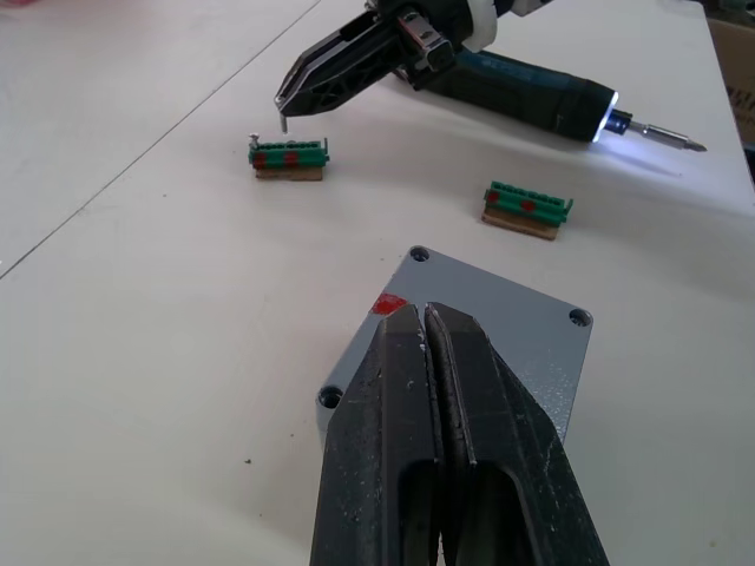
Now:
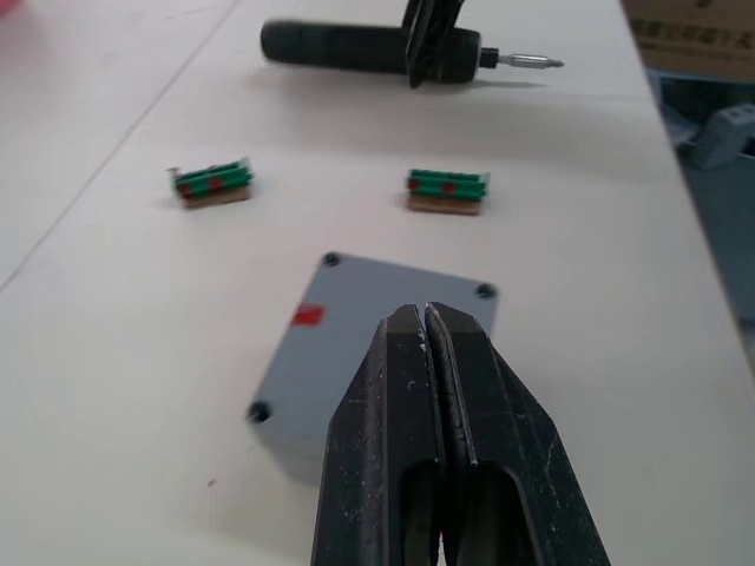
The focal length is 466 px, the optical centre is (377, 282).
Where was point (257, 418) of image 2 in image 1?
[324, 404]
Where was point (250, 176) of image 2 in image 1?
[327, 158]
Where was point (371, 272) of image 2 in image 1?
[459, 275]
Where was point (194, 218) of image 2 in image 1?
[265, 191]
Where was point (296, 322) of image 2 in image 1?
[376, 311]
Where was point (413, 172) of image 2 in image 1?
[494, 185]
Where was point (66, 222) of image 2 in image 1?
[136, 170]
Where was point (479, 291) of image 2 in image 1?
[570, 316]
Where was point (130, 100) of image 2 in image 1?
[214, 65]
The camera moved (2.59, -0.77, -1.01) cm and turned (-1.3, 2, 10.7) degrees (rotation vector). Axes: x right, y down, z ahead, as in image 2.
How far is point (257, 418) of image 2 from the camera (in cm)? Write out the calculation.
Same point in image 1: (324, 404)
Lens distortion: small
Corrected for the turn = (324, 404) rotated by (1.3, -2, -10.7) degrees = (331, 402)
Parallax in x = 331 - 257 = 74 px
Pixels from centre = 331 - 377 = -46 px
Depth = (focal length · move right - pixels from centre · move ahead) / parallax = (466 · 2.59 - (-46) · (-1.01)) / 74 = (1206.94 - 46.46) / 74 = 1160.48 / 74 = 15.7 cm
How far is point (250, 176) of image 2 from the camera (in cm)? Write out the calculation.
Same point in image 1: (327, 158)
Lens distortion: small
Corrected for the turn = (327, 158) rotated by (1.3, -2, -10.7) degrees = (287, 159)
Parallax in x = 287 - 250 = 37 px
Pixels from centre = 287 - 377 = -90 px
Depth = (focal length · move right - pixels from centre · move ahead) / parallax = (466 · 2.59 - (-90) · (-1.01)) / 37 = (1206.94 - 90.9) / 37 = 1116.04 / 37 = 30.2 cm
